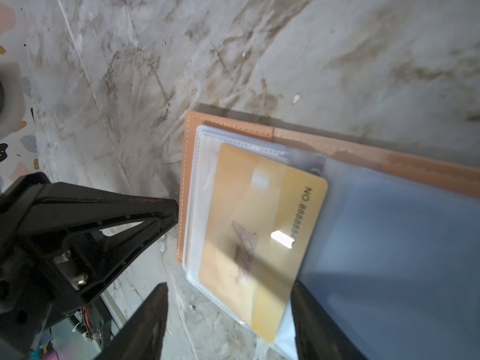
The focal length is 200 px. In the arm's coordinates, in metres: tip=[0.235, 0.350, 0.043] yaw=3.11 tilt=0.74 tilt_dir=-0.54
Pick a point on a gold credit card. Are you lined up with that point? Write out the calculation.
Gold credit card: pixel (263, 224)
Going straight down, the gripper lands at: (251, 276)
Offset right in the picture ~ 0.007 m
Offset up in the picture ~ 0.029 m
Picture right, in the arm's axes = (cos(yaw), sin(yaw)) = (cos(3.11), sin(3.11)) = (-1.000, 0.032)
Picture up, in the arm's axes = (-sin(yaw), cos(yaw)) = (-0.032, -1.000)
Move = offset right * picture right + offset up * picture up = 0.007 * (-1.000, 0.032) + 0.029 * (-0.032, -1.000) = (-0.008, -0.029) m
New position = tip + move = (0.235, 0.350) + (-0.008, -0.029) = (0.227, 0.321) m
Length of the move = sqrt((-0.008)**2 + (-0.029)**2) = 0.030 m
Lined up (within 0.02 m)? 0.030 >= 0.02, so no
